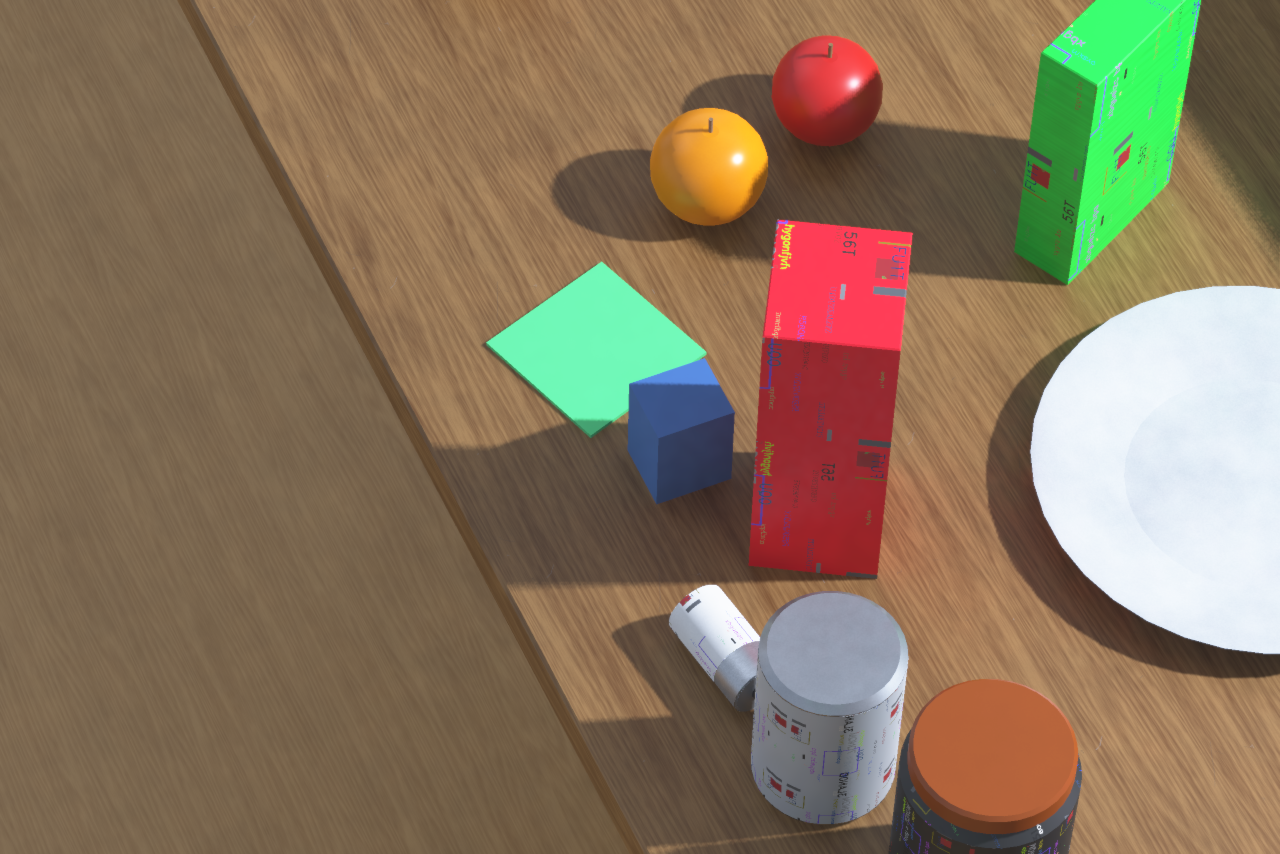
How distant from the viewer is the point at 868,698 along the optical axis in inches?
81.73

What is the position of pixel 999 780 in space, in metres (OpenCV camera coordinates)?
(0.171, 0.168, 2.019)

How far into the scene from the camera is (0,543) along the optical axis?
2990 mm

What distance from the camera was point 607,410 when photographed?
2313 millimetres

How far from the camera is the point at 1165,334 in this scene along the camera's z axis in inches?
91.89

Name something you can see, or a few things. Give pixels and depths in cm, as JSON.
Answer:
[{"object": "jar", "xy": [987, 774], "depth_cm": 202.1}, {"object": "box", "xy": [1102, 128], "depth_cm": 227.8}]

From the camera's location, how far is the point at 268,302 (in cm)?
312.2

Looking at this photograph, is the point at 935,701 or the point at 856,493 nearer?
the point at 935,701

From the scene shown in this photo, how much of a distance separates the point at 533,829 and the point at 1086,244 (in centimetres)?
69.7

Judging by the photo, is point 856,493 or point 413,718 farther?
point 413,718

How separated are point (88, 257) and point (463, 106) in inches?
30.17

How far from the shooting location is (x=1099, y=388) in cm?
231.3

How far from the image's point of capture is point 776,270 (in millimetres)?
2121

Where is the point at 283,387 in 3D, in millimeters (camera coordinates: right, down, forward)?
(-258, -29, 3076)

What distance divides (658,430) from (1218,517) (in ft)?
1.003

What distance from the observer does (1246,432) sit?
7.573ft

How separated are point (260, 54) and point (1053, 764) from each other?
0.715m
